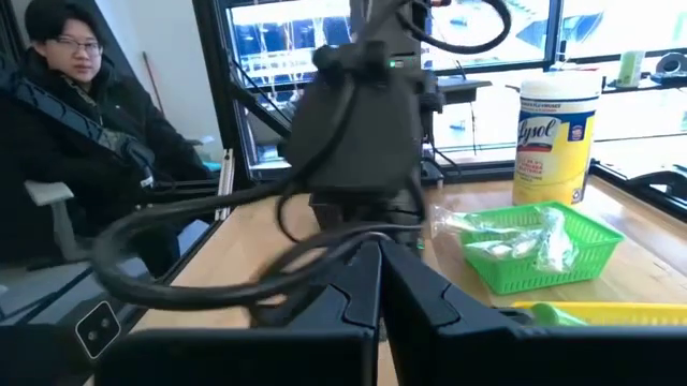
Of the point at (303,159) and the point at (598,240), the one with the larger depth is the point at (598,240).
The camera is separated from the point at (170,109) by 3136 mm.
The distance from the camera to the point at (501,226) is 443 mm.
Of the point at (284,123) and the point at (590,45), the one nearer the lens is the point at (284,123).
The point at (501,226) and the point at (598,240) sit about 102 mm from each other.
